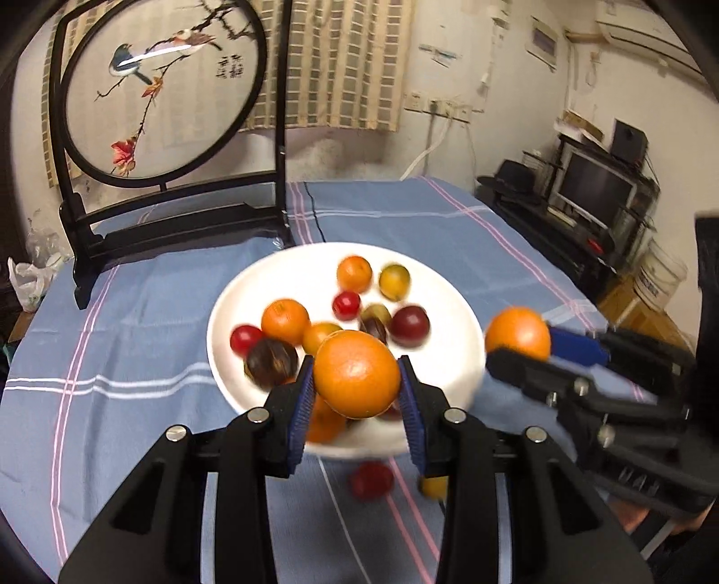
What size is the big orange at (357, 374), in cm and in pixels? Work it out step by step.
Actual size: about 3.5 cm
Opposite edges: (357, 330), (357, 419)
Size in pixels = 419 - 330 = 89 px
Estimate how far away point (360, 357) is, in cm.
10.0
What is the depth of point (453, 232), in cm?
46.9
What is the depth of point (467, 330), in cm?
25.9
